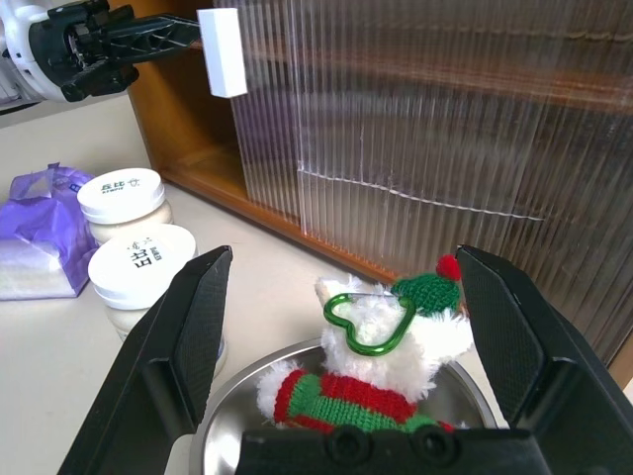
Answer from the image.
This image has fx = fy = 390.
viewer distance to the toy near (380,372) (cm):
15.1
additional distance the surface at (208,188) beyond the surface at (624,225) (cm):
22.3
depth at the surface at (259,45) (cm):
25.6
